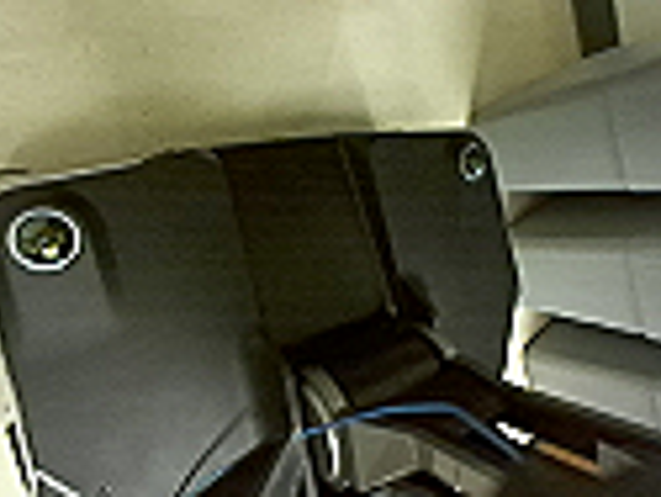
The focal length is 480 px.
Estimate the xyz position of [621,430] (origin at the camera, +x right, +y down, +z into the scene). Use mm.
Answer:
(191, 120, 300)

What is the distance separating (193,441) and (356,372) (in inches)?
6.86

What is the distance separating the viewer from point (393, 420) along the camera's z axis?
1.400 ft

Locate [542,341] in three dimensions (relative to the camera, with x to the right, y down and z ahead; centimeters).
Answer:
(55.7, 24.4, 121.9)

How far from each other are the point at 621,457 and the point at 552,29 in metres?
1.254

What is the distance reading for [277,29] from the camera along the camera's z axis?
0.861 meters

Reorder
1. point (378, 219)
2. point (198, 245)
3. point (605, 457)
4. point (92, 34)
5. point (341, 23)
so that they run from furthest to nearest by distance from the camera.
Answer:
1. point (341, 23)
2. point (92, 34)
3. point (378, 219)
4. point (198, 245)
5. point (605, 457)

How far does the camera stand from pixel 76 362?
457 mm

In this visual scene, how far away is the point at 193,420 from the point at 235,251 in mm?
174

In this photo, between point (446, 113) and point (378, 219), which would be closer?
point (378, 219)

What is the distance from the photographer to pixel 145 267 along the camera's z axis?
0.484 m

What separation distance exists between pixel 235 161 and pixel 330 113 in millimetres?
384

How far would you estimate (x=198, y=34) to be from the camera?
79.8 centimetres

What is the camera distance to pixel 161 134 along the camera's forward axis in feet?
2.532

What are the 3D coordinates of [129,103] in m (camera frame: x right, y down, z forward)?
(-0.301, -0.220, 0.751)

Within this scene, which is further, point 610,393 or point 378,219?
point 610,393

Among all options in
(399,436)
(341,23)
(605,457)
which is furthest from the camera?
(341,23)

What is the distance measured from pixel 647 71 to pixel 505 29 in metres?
0.484

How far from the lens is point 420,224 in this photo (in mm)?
644

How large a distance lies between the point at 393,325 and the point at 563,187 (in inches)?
22.95

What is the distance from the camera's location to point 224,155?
57.5cm

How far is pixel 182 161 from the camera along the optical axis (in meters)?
0.506

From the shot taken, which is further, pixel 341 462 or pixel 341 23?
pixel 341 23
